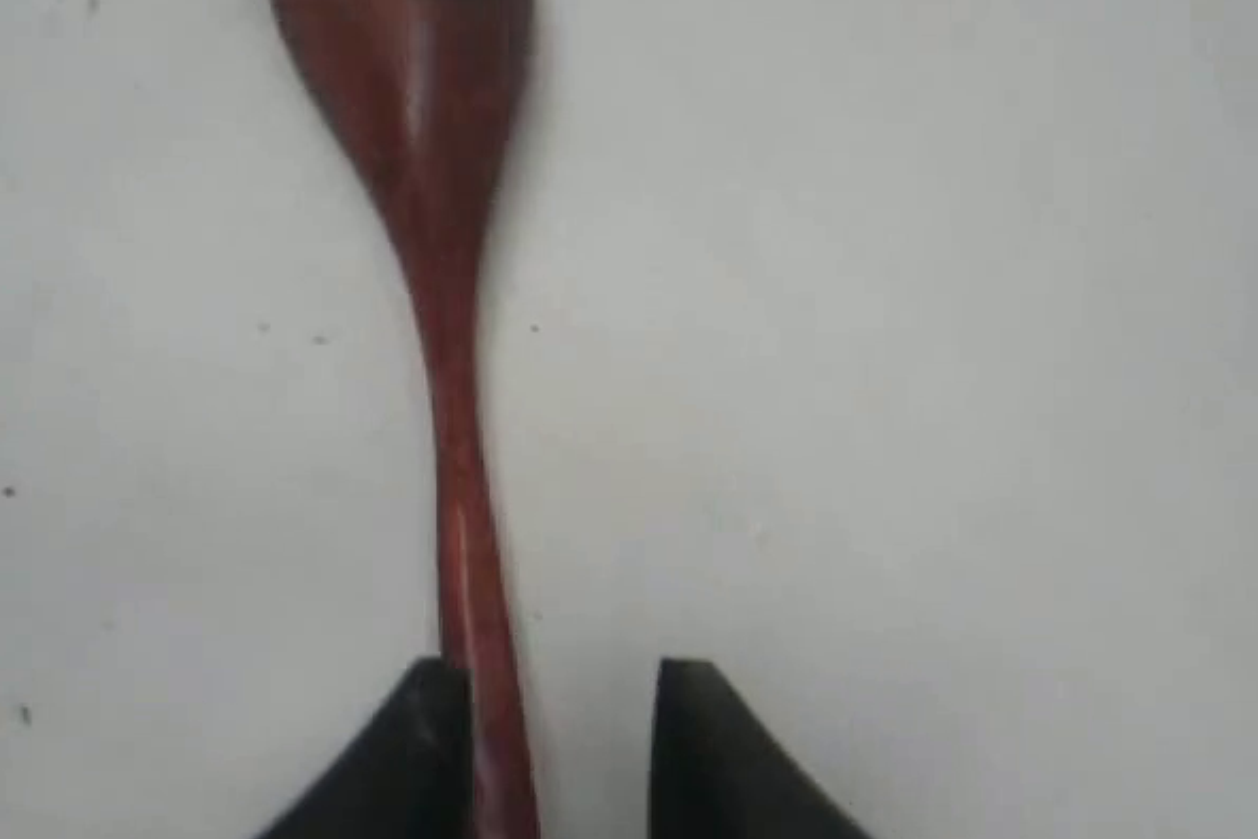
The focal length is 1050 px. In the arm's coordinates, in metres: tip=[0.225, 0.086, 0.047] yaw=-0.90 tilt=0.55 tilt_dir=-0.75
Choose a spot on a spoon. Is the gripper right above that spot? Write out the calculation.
Spoon: at (414, 71)
Spot straight below the gripper: (363, 554)
Offset right in the image: about 0.001 m
Offset up in the image: about 0.073 m
Image right, in the arm's axes = (cos(yaw), sin(yaw)) = (cos(-0.90), sin(-0.90)) = (0.622, -0.783)
Image up, in the arm's axes = (-sin(yaw), cos(yaw)) = (0.783, 0.622)
Move = offset right * image right + offset up * image up = 0.001 * (0.622, -0.783) + 0.073 * (0.783, 0.622) = (0.058, 0.045) m
Goal = tip + move = (0.225, 0.086) + (0.058, 0.045) = (0.283, 0.131) m
Distance to move = sqrt(0.058^2 + 0.045^2) = 0.073 m
Lined up (within 0.02 m)? 0.073 >= 0.02, so no
